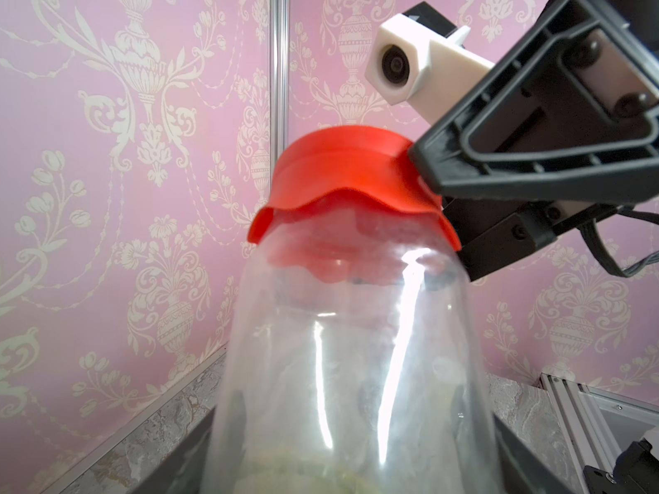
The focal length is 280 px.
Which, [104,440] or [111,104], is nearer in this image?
[111,104]

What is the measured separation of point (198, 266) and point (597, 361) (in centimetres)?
89.5

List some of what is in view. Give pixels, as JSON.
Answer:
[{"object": "red lid", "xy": [342, 171]}]

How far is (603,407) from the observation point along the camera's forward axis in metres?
0.55

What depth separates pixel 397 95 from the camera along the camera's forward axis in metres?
0.16

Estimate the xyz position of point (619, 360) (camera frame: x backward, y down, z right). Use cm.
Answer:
(-56.0, 22.9, 62.8)

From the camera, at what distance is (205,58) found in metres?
0.54

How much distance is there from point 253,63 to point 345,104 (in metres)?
0.22

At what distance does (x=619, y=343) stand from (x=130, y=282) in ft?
3.15

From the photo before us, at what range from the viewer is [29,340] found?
1.282 ft

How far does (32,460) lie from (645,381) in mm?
1091

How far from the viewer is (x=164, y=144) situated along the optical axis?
501 millimetres

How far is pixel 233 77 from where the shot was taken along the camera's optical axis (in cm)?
60.4

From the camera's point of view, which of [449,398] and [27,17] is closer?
[449,398]

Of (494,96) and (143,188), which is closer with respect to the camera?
(494,96)

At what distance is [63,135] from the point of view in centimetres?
38.4

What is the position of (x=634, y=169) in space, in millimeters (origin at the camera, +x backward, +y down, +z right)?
(-66, -19, 79)

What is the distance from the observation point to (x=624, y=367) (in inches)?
22.01
